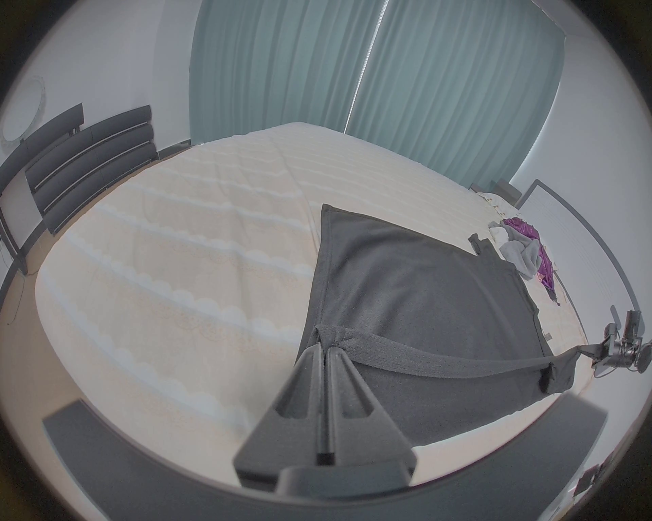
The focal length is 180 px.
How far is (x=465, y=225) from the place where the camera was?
46.7cm

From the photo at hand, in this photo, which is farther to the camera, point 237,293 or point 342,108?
point 342,108

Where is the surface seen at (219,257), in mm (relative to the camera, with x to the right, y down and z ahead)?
(-119, -3, 180)

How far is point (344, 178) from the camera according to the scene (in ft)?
1.363

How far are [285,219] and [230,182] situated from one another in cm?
15.1

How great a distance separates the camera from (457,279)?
246mm

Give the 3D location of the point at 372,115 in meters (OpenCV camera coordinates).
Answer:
(0.365, -1.143, 1.118)

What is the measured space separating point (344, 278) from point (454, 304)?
164mm

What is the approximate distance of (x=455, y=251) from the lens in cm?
30.4

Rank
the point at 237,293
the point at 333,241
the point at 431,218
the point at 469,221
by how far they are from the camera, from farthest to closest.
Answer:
the point at 469,221
the point at 431,218
the point at 333,241
the point at 237,293

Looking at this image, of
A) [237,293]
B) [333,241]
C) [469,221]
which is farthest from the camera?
[469,221]

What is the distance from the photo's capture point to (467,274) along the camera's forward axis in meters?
0.263

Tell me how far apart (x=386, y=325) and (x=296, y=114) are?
1.680 m

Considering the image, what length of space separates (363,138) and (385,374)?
1593 mm

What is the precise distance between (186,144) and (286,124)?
5.110ft

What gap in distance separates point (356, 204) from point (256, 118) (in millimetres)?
1640

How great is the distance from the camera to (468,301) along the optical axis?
0.717 ft

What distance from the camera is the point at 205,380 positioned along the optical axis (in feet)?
0.340

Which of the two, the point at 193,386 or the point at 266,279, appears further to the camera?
the point at 266,279

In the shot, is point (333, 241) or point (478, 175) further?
point (478, 175)

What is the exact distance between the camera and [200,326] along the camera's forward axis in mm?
129

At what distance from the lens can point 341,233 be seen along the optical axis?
0.248m

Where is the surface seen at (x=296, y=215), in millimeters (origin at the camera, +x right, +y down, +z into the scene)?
(-44, -68, 264)
